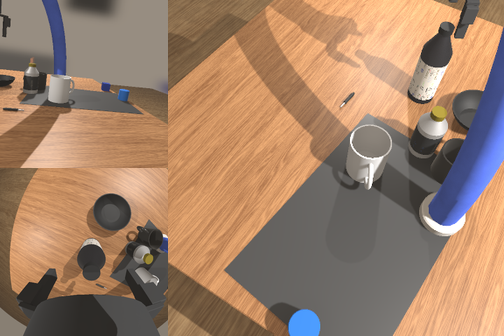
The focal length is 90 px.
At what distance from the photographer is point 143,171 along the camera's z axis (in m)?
0.211

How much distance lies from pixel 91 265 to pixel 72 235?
21.6 centimetres

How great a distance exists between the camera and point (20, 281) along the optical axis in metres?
0.429

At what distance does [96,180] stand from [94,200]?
92 millimetres

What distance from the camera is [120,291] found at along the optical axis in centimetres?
38.8

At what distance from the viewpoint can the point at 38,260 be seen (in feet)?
1.222

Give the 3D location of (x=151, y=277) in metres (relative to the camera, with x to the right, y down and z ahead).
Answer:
(0.253, 0.098, 0.251)

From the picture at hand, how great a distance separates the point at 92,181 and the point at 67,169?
0.125 metres

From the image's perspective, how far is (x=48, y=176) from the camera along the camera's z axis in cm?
26.1

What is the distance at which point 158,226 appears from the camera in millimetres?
281

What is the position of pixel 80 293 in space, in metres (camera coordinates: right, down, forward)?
(-0.021, 0.208, 0.406)

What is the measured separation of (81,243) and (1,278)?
255.3 cm

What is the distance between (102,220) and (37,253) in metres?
0.311

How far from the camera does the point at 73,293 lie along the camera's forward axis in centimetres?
41.0

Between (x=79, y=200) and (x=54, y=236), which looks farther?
(x=54, y=236)

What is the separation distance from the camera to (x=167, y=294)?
4.203ft

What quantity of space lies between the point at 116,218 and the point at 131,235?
0.094 metres

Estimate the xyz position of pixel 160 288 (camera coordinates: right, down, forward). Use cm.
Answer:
(48.6, 24.1, 37.2)

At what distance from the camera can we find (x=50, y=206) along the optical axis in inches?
11.86

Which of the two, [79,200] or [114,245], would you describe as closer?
[79,200]
